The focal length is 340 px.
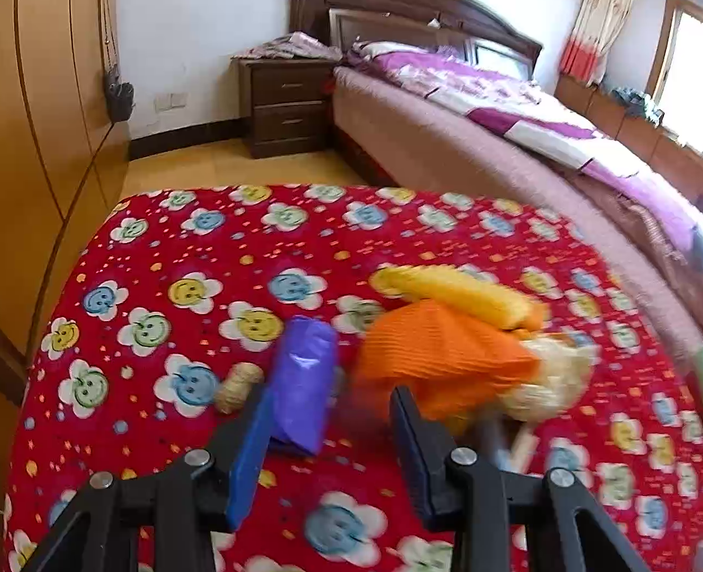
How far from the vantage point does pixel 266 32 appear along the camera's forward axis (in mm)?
1381

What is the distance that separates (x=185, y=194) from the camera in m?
0.30

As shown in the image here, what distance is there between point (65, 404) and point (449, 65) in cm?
196.3

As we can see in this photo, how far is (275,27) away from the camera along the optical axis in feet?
4.53

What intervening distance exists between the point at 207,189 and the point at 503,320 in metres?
0.29

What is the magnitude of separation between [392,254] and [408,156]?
95.0cm

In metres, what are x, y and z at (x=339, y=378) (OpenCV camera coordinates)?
(-0.006, 0.053, 0.188)

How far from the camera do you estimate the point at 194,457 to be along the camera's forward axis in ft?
0.23

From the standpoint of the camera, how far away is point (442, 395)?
14.5 centimetres

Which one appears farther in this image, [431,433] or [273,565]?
[273,565]

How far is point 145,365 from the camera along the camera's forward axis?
0.17 meters

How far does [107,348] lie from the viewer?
17.5 cm

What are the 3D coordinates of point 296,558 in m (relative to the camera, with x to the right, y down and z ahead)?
(-0.024, 0.124, 0.115)

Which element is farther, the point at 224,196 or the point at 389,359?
the point at 224,196

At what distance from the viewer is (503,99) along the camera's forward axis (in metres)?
1.37

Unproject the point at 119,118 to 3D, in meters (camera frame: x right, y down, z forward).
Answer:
(-0.961, -0.731, 1.048)

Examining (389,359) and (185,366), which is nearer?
(389,359)

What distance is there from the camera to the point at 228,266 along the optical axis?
24.2cm

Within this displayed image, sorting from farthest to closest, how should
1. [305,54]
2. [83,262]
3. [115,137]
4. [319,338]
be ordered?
[305,54] > [115,137] > [83,262] > [319,338]

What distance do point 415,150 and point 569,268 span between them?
882 mm

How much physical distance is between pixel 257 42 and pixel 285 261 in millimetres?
1773

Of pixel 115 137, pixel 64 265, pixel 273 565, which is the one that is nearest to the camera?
pixel 273 565

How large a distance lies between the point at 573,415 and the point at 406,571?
153mm
